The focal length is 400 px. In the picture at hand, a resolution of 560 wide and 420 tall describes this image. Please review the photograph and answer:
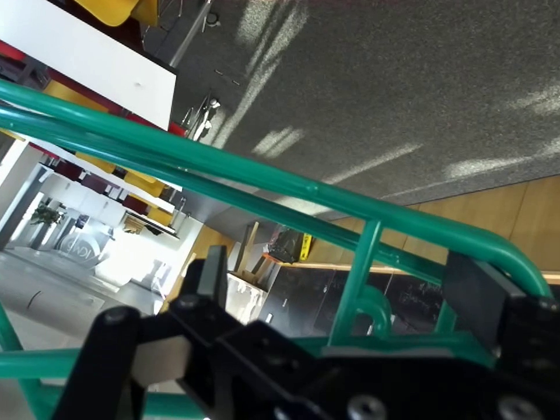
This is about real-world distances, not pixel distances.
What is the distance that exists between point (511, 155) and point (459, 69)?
0.774m

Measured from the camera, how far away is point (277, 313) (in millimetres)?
5921

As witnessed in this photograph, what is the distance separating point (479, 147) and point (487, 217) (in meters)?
0.543

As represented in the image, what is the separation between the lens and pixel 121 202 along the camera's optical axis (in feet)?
26.953

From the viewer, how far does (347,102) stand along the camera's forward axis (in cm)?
262.1

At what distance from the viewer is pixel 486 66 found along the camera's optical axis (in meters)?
1.906

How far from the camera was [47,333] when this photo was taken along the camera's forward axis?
4693 millimetres

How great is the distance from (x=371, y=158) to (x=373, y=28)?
136.3 cm

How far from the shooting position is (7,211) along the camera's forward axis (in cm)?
794.9

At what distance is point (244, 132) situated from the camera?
149.30 inches

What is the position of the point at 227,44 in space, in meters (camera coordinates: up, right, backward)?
(1.075, -0.344, -2.567)

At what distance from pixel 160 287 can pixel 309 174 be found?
20.338ft

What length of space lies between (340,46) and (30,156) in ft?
26.412

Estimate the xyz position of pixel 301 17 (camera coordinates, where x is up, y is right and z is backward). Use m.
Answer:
(1.000, 0.107, -2.079)

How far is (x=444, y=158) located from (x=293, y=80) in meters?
1.149

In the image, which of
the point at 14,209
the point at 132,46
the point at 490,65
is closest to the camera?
the point at 132,46

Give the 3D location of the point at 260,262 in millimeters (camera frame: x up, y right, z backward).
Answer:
(-1000, -379, -7560)

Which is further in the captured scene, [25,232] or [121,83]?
[25,232]

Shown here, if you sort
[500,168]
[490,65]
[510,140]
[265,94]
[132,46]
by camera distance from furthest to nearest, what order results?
[265,94]
[500,168]
[510,140]
[490,65]
[132,46]

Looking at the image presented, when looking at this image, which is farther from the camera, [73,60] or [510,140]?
[510,140]

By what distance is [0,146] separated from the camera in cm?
726.2

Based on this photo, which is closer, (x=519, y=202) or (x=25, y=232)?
(x=519, y=202)

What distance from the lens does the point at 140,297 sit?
28.065 ft
